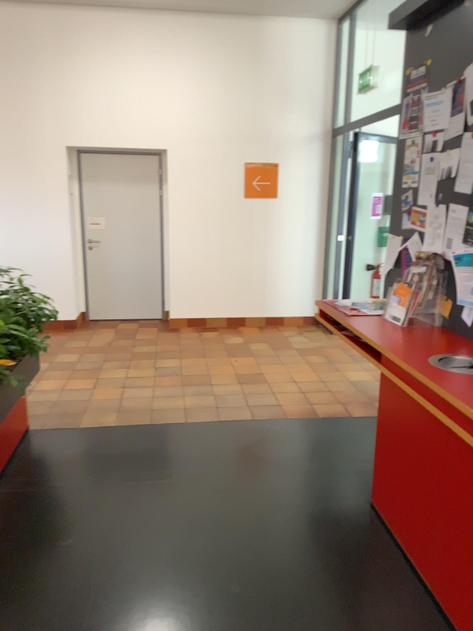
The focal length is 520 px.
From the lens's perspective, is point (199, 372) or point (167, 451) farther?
point (199, 372)

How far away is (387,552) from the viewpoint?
7.86 ft

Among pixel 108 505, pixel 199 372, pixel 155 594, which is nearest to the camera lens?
pixel 155 594

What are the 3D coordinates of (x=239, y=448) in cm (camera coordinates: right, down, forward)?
(2, 90, 335)

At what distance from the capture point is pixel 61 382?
4391mm

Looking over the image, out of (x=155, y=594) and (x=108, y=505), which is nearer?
(x=155, y=594)

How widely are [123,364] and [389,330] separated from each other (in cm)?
281

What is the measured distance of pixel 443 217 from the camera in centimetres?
295

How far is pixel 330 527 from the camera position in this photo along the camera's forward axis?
2566 millimetres

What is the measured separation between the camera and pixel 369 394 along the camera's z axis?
4348 millimetres

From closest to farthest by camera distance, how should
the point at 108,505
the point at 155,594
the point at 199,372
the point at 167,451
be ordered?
the point at 155,594, the point at 108,505, the point at 167,451, the point at 199,372

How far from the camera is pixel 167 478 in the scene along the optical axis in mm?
2982

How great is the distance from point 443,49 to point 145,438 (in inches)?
115

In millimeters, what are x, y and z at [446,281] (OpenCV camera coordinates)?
(1166, -153, 2895)

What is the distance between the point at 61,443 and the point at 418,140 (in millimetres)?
2903

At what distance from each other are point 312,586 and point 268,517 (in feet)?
1.59

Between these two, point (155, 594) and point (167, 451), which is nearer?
point (155, 594)

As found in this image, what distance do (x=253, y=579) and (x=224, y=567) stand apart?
14 centimetres

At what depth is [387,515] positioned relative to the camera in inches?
100

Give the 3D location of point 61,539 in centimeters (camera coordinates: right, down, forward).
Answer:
(-81, 108, 244)

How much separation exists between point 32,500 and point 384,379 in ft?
6.32

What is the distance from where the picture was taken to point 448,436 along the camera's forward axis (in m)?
1.95

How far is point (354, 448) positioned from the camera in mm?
3355
